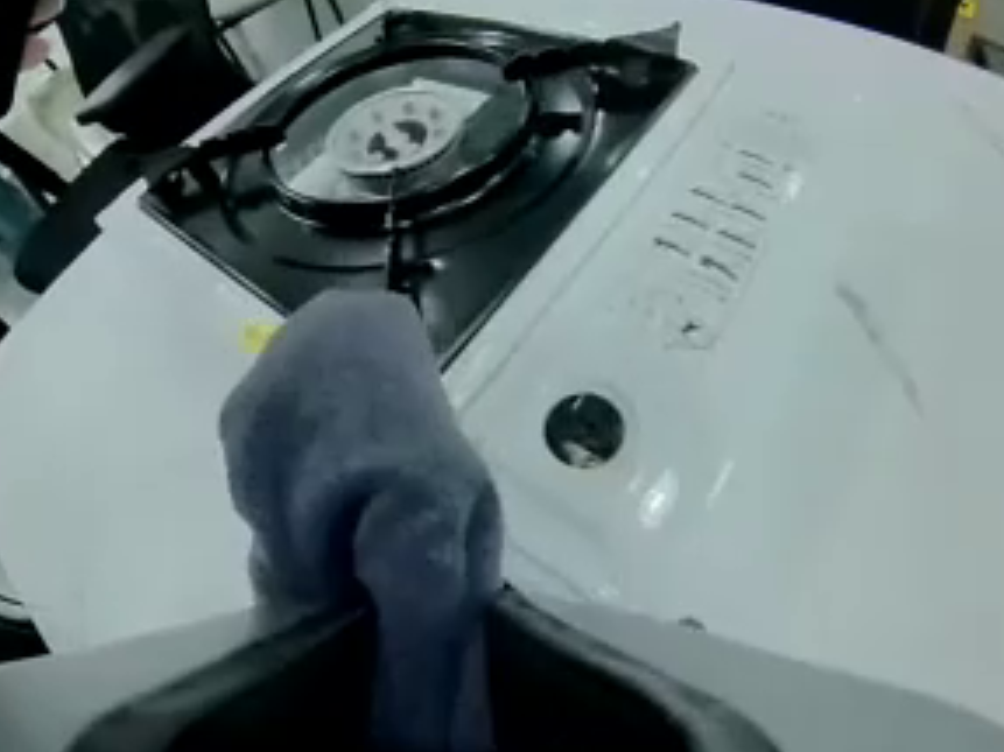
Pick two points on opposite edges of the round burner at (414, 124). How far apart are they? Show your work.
True span ≈ 7.1 cm
Opposite edges: (328, 153), (468, 107)
Span in the image = √((468 − 328)² + (153 − 107)²) = 147 px
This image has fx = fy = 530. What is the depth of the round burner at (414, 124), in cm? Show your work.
Distance from the camera = focal length × true span ÷ span in the image = 530 × 7.1 ÷ 147 = 25.6 cm
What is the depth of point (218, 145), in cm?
24.1
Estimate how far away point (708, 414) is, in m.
0.138
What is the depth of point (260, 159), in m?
0.249
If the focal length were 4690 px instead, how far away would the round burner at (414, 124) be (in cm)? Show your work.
Distance from the camera = focal length × true span ÷ span in the image = 4690 × 7.1 ÷ 147 = 226.5 cm
